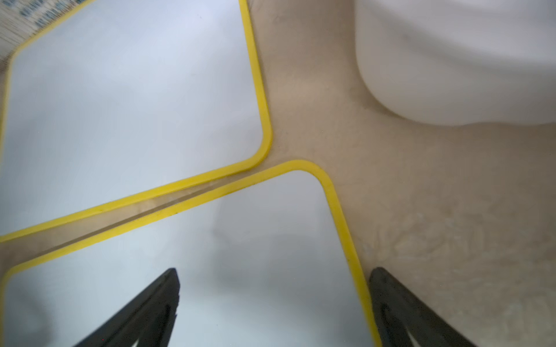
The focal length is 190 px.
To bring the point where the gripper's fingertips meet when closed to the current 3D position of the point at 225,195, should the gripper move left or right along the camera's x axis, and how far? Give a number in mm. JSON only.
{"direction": "left", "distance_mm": 34}

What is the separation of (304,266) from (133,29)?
0.239 meters

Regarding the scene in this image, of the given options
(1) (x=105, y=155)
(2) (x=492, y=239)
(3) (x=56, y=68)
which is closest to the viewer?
(2) (x=492, y=239)

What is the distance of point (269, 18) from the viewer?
0.145 metres

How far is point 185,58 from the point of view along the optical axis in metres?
0.157

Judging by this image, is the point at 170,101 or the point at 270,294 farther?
the point at 170,101

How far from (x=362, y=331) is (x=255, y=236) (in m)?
0.072

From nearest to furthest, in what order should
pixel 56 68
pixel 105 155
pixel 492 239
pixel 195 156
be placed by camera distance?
1. pixel 492 239
2. pixel 195 156
3. pixel 105 155
4. pixel 56 68

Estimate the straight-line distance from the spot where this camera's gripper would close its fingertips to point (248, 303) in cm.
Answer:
3.6

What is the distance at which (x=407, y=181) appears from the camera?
0.103 meters

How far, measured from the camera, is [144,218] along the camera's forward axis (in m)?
0.146

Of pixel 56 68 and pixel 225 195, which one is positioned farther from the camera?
pixel 56 68

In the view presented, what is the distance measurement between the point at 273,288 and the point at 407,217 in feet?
0.270

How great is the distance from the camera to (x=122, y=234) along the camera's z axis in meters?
0.150

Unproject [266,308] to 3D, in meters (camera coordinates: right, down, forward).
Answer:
(-0.005, 0.074, 0.114)

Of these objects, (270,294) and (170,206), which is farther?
(170,206)

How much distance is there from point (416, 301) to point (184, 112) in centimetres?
16.7

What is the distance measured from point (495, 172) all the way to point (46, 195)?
326 millimetres

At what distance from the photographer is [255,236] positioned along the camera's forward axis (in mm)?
122

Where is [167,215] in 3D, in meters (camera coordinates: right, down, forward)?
(-0.078, 0.030, 0.141)

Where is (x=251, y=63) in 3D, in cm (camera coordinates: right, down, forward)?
(-1.7, -7.2, 13.9)

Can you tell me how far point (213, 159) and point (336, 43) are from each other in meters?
0.108

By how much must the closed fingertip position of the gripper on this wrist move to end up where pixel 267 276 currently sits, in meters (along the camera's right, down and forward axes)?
(-0.005, 0.007, 0.021)

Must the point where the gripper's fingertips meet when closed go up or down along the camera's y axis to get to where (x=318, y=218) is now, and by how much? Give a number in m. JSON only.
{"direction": "up", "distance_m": 0.025}

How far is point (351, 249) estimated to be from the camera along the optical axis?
0.106 meters

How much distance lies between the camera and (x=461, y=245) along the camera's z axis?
9.4 centimetres

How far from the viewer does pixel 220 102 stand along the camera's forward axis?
141 millimetres
